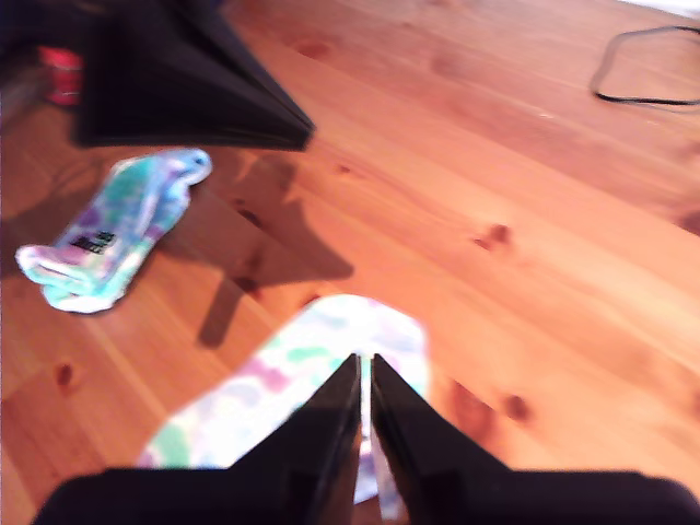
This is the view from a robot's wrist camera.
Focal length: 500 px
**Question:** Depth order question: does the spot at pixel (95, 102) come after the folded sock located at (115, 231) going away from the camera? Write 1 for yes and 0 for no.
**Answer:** 0

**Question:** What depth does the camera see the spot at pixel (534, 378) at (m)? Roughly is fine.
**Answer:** About 0.30 meters.

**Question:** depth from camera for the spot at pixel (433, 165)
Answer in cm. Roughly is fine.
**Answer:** That's 42 centimeters.

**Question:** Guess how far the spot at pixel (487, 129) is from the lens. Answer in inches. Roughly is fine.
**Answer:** Somewhere near 17 inches.

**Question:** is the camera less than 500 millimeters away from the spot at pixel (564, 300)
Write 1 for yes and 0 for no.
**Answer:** 1

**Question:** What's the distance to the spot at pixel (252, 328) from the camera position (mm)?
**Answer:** It's about 360 millimeters away.

